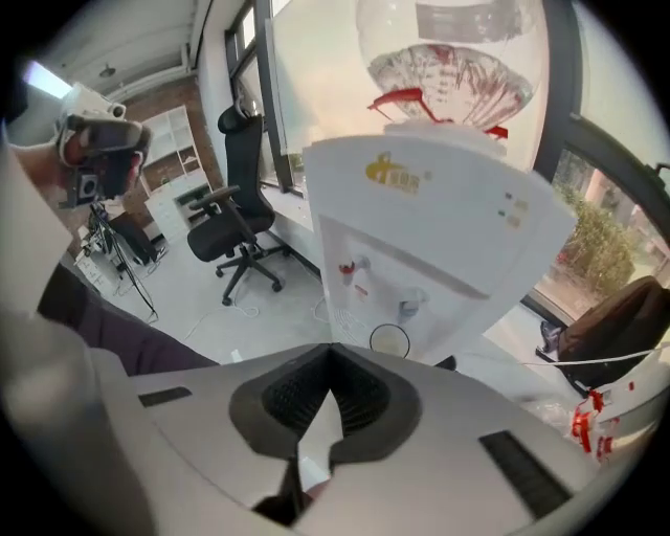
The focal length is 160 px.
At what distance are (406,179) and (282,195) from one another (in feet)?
5.008

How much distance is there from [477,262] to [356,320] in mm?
322

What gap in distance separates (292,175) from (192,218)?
2.368 meters

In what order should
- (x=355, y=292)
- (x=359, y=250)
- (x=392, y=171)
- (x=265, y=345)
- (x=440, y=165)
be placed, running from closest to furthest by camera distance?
(x=440, y=165) < (x=392, y=171) < (x=359, y=250) < (x=355, y=292) < (x=265, y=345)

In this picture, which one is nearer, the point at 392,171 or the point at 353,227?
the point at 392,171

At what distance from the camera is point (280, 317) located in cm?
93.0

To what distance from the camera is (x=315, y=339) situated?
829 mm

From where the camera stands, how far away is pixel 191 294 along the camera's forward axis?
110.0 cm

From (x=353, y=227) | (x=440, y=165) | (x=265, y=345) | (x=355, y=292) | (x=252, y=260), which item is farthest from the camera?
(x=252, y=260)

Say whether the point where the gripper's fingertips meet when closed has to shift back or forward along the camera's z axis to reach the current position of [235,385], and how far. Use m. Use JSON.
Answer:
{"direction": "back", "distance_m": 0.057}

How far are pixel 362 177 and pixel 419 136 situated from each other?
0.211 feet

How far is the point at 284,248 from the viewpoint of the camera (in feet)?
4.295

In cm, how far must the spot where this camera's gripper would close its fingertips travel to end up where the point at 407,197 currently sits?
13.2

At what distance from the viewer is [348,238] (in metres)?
0.249

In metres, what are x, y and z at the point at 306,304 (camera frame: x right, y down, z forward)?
(-0.180, 0.252, 0.985)

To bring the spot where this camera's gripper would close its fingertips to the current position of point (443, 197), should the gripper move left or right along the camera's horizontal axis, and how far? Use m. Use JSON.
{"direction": "right", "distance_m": 0.090}

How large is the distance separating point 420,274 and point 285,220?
109.4 cm

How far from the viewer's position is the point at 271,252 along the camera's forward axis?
1.260m

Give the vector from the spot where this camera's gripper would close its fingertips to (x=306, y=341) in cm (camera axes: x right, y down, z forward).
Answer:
(-15.0, 37.8, 71.7)

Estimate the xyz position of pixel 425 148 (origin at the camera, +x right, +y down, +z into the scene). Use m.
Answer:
(0.066, -0.085, 0.090)

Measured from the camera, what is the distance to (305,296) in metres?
1.025

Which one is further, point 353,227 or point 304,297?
point 304,297

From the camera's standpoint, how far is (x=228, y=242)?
771mm

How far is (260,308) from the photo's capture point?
98.2 centimetres

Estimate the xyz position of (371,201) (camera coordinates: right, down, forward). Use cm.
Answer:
(3.8, -6.5, 15.3)

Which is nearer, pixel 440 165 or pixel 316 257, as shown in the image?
pixel 440 165

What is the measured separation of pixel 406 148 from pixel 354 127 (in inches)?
35.61
